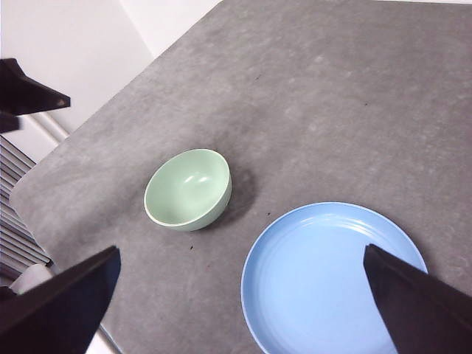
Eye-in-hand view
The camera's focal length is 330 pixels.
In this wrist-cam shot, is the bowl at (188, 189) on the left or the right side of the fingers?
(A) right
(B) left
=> (B)
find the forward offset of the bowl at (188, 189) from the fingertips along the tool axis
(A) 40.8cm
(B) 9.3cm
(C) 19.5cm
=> (A)
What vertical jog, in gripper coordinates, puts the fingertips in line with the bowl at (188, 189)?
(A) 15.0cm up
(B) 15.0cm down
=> (B)
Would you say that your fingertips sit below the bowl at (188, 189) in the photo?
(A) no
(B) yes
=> (B)
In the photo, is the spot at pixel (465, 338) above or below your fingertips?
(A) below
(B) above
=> (A)
